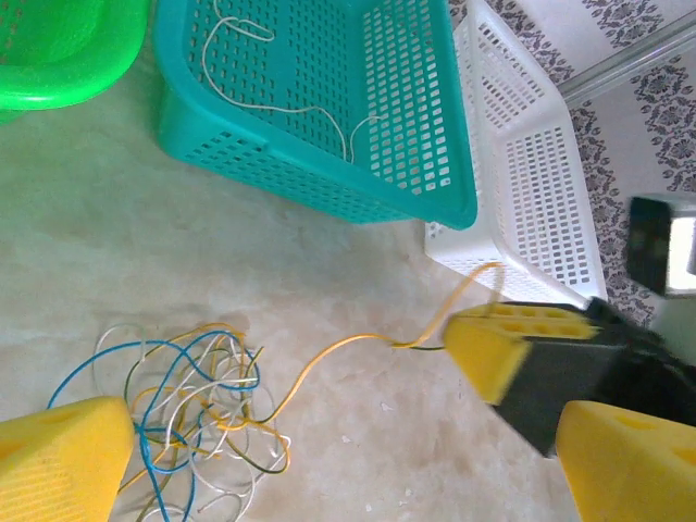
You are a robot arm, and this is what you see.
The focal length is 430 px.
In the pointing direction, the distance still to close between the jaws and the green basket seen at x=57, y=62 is 11.8 cm.
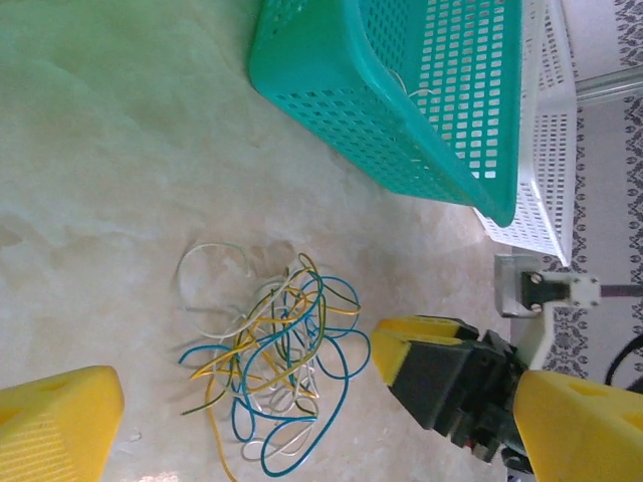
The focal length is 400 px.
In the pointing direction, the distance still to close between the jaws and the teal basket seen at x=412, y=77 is 37.5 cm.
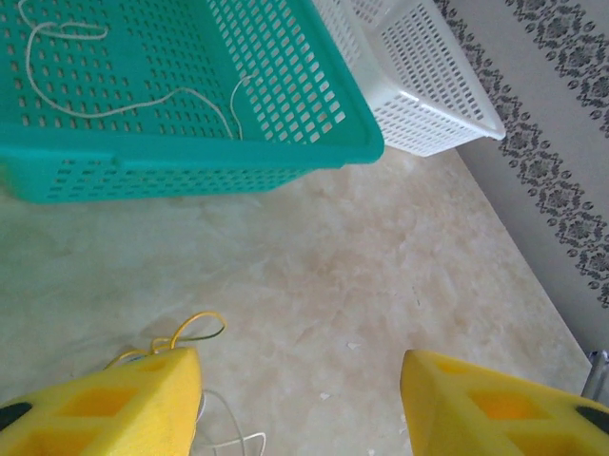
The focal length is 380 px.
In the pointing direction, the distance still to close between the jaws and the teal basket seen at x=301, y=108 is 26.3 cm.
